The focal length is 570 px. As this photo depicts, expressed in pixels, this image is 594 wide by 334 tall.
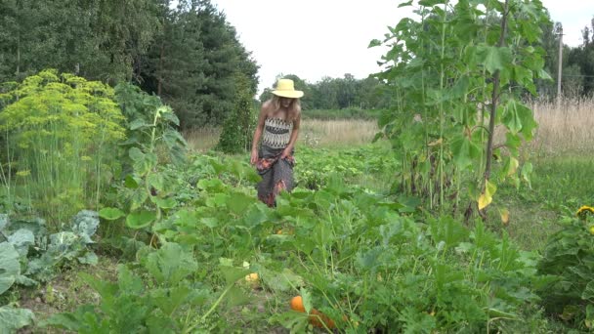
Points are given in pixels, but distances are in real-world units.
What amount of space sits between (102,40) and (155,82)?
20.7 feet

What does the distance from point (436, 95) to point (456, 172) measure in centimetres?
84

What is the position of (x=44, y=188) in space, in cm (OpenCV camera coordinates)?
(-155, 14, 352)

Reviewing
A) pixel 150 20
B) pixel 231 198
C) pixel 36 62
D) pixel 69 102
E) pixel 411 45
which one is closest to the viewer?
pixel 231 198

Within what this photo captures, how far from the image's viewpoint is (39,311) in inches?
101

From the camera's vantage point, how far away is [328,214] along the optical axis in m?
2.95

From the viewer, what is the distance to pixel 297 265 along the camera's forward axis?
9.82ft

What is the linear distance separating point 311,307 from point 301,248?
392mm

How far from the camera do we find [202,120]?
23.4 meters

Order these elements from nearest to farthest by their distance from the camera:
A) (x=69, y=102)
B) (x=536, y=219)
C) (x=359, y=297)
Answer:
(x=359, y=297) → (x=69, y=102) → (x=536, y=219)

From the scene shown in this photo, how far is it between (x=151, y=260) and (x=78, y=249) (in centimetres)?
106

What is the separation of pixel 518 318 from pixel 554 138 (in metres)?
8.81

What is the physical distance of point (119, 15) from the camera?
17.9 meters

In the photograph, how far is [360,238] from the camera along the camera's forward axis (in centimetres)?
296

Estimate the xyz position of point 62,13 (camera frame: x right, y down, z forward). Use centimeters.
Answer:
(-613, -401, 1495)

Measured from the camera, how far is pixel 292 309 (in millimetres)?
2496

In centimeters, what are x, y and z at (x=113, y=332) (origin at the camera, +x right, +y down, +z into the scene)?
(-58, 52, 182)

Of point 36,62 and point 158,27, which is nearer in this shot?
point 36,62

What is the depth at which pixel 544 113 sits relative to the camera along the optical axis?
11.4 metres

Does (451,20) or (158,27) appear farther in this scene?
(158,27)

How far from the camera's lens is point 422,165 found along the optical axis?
4469 mm

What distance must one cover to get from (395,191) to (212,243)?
2.32 m

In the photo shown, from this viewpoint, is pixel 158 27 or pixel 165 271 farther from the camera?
pixel 158 27
